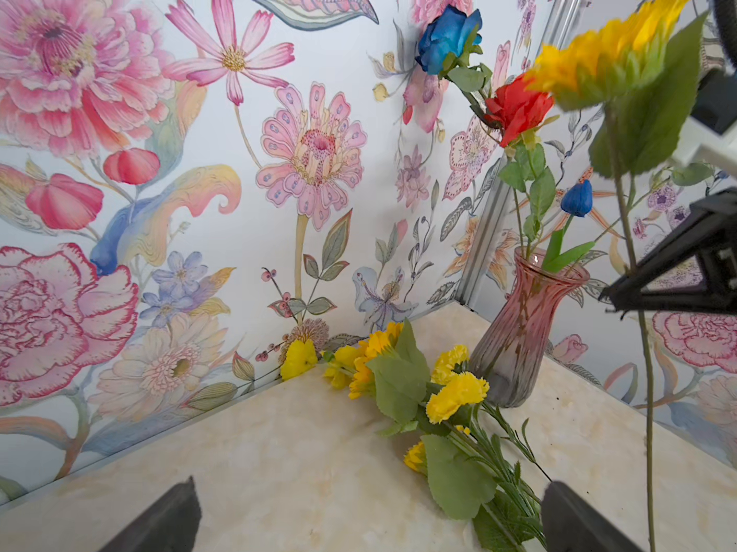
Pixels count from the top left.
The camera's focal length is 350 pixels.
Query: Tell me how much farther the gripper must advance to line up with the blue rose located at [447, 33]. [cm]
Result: 41.0 centimetres
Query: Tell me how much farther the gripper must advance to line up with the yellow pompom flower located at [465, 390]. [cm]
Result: 22.2 centimetres
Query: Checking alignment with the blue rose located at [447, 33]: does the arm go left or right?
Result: Right
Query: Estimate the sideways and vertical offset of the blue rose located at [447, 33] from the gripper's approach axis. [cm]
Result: Right: 8.4 centimetres, up: 16.4 centimetres
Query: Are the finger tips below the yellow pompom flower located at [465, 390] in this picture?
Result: Yes
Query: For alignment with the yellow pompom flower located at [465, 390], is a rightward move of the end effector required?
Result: Yes
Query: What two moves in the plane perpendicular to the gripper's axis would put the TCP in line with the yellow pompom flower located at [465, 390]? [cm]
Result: Right: 9.6 centimetres, down: 14.7 centimetres
